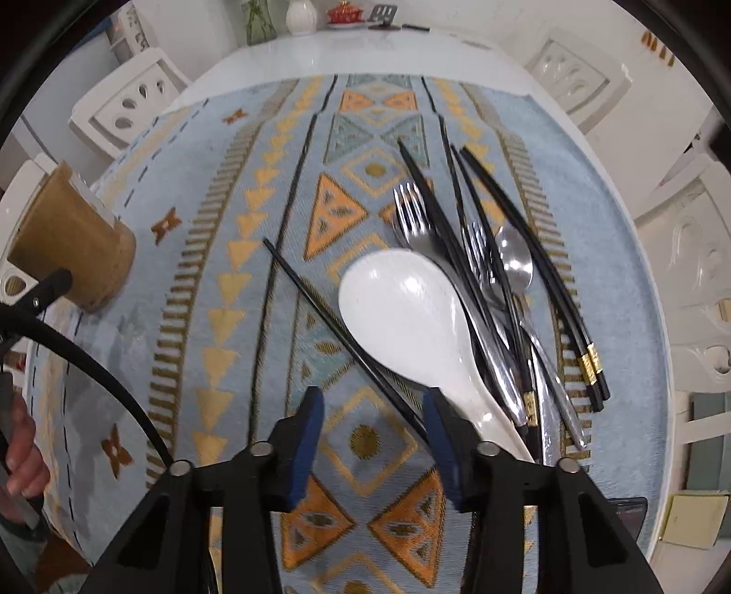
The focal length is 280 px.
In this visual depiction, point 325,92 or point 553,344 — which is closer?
point 553,344

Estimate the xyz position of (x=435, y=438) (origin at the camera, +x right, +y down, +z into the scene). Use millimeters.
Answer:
(25, 42, 96)

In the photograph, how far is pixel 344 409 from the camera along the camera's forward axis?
15.2 centimetres

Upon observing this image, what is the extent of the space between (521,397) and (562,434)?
0.148 feet

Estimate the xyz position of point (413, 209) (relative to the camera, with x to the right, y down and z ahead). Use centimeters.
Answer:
(3.4, -8.2, 18.7)

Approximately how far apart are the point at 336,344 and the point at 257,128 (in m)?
0.26

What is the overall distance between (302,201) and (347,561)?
249 millimetres

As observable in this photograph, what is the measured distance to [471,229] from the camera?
0.611ft

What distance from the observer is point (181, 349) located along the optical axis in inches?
6.44

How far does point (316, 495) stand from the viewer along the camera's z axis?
136 mm

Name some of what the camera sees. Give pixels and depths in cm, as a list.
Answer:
- white spoon (411, 320): 14.7 cm
- blue patterned cloth (206, 274): 18.1 cm
- metal spoon (516, 261): 17.4 cm
- single chopstick (364, 365): 15.8 cm

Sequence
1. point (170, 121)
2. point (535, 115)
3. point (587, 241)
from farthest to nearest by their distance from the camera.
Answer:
point (170, 121)
point (535, 115)
point (587, 241)

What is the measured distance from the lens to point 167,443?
0.14 metres

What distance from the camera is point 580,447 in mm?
134

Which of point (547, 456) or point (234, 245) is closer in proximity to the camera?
point (547, 456)

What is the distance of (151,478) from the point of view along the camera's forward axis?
13.4cm

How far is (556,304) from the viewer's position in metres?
0.17

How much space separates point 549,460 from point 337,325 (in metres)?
0.16
